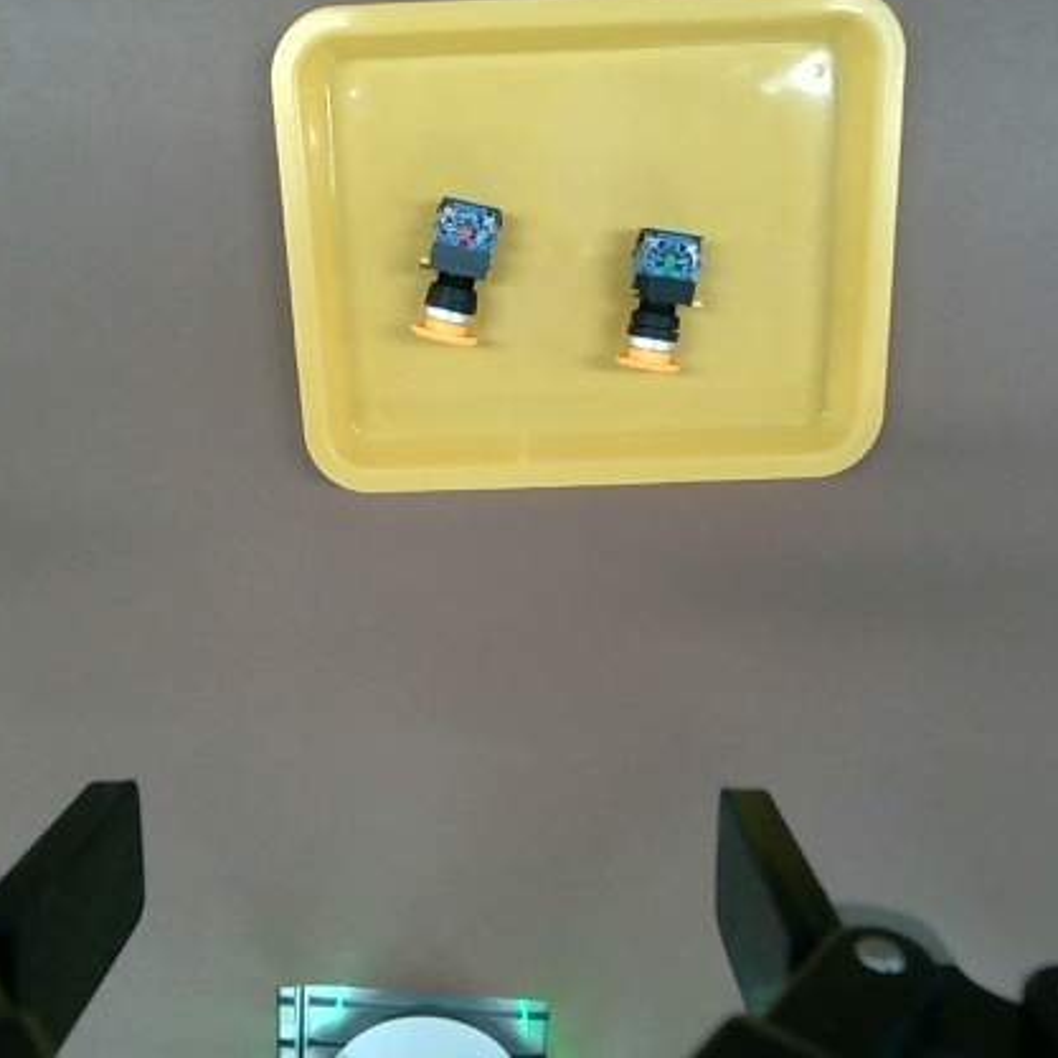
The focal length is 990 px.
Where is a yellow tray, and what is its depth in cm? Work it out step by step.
Location: (336, 222)
Edge pixels: (288, 251), (894, 228)
Size in the image = √((894 − 288)² + (251 − 228)²) = 606 px
Real size ≈ 33.4 cm
Distance = focal length × real size ÷ size in the image = 990 × 33.4 ÷ 606 = 54.6 cm
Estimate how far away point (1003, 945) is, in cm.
68.2
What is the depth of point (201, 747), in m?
0.650
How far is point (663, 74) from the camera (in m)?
0.541
